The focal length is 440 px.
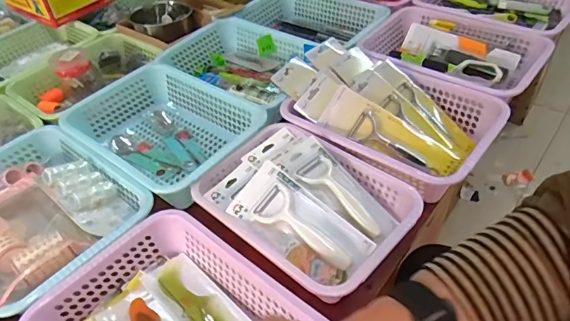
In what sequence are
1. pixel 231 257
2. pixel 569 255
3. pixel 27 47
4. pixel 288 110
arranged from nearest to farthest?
pixel 569 255 → pixel 231 257 → pixel 288 110 → pixel 27 47

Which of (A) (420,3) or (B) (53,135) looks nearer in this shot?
(B) (53,135)

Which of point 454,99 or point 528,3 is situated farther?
point 528,3

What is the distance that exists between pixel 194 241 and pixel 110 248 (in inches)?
4.35

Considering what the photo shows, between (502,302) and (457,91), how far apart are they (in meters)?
0.57

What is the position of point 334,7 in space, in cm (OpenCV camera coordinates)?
(12.7, -39.2, 112.1)

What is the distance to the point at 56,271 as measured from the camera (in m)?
0.58

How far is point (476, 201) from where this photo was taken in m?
1.28

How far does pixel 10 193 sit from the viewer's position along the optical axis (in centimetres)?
67.8

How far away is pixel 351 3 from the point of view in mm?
1089

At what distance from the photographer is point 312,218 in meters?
0.61

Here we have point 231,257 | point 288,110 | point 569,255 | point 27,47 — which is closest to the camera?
point 569,255

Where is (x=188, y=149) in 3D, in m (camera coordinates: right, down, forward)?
(-0.184, -0.021, 0.837)

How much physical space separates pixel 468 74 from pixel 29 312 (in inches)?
32.58

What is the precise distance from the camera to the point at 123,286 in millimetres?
601

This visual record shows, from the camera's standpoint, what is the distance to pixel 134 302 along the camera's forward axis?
0.57 metres

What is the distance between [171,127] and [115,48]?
32.7cm

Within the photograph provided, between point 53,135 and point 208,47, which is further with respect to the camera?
point 208,47

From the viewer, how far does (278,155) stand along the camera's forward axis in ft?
2.29

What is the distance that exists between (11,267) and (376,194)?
1.676ft

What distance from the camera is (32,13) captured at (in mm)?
1128

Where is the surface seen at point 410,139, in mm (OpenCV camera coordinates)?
(208, -34, 725)

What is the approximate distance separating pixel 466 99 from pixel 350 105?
0.711ft
